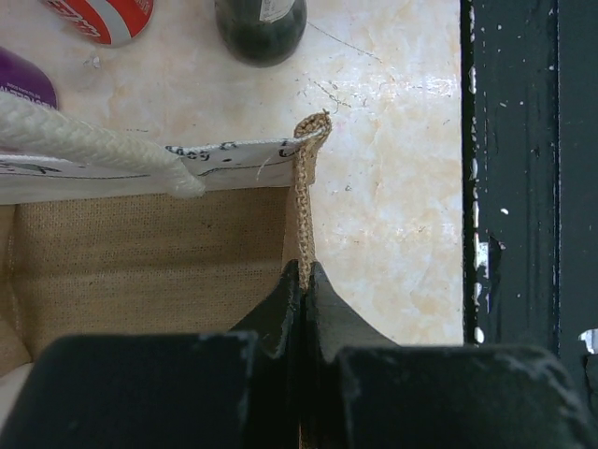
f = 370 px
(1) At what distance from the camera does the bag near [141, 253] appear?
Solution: Measured from the camera, the bag near [141, 253] is 24.8cm away.
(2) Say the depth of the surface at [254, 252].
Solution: The surface at [254, 252] sits 25.1cm from the camera.
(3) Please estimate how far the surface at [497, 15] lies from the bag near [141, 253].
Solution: The direct distance between the surface at [497, 15] and the bag near [141, 253] works out to 30.5cm.
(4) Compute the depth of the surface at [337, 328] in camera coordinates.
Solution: The camera is separated from the surface at [337, 328] by 8.2cm.
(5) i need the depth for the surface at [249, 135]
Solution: The estimated depth of the surface at [249, 135] from the camera is 26.3cm.
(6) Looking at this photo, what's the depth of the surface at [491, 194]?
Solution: The z-distance from the camera to the surface at [491, 194] is 26.9cm.
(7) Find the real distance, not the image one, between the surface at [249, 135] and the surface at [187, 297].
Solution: The vector from the surface at [249, 135] to the surface at [187, 297] has a length of 12.3cm.
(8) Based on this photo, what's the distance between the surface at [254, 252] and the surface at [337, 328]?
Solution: The real-world distance between the surface at [254, 252] and the surface at [337, 328] is approximately 17.5cm.
